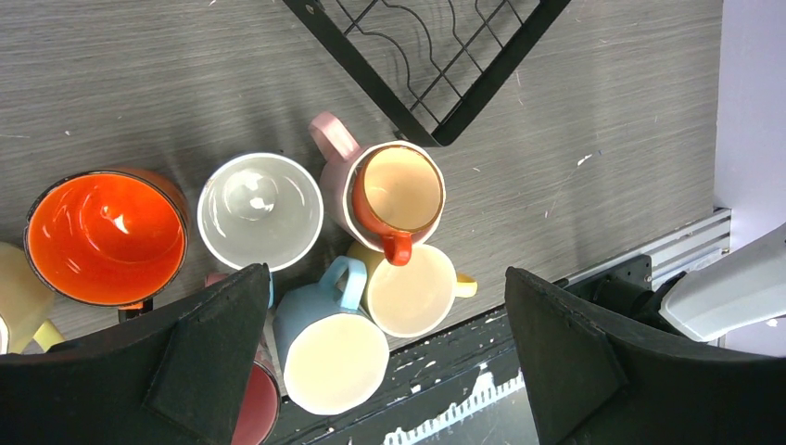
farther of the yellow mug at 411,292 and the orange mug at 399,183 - The yellow mug.
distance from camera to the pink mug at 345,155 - 287 mm.
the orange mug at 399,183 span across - 62 mm.
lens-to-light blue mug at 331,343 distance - 298 mm.
